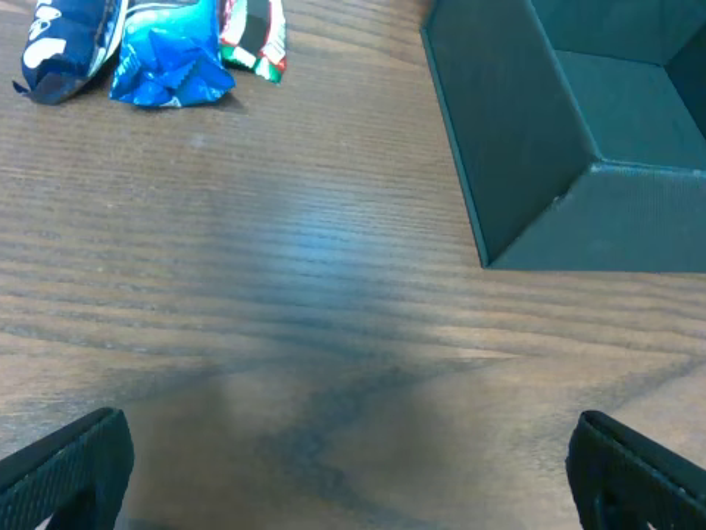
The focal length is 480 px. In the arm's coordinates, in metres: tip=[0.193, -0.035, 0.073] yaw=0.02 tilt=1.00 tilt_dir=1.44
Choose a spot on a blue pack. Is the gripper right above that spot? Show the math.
Blue pack: at (75, 27)
Where the gripper would land: (286, 481)
Error right in the image ≈ -0.109 m
Error up in the image ≈ 0.175 m
Image right, in the arm's axes = (cos(yaw), sin(yaw)) = (cos(0.02), sin(0.02)) = (1.000, 0.020)
Image up, in the arm's axes = (-sin(yaw), cos(yaw)) = (-0.020, 1.000)
Move = error right × image right + error up × image up = -0.109 × (1.000, 0.020) + 0.175 × (-0.020, 1.000) = (-0.113, 0.173) m
Target = tip + move = (0.193, -0.035) + (-0.113, 0.173) = (0.080, 0.138) m
Distance to move = √((-0.113)² + 0.173²) = 0.207 m
Lined up (within 0.02 m)? 0.207 ≥ 0.02, so no
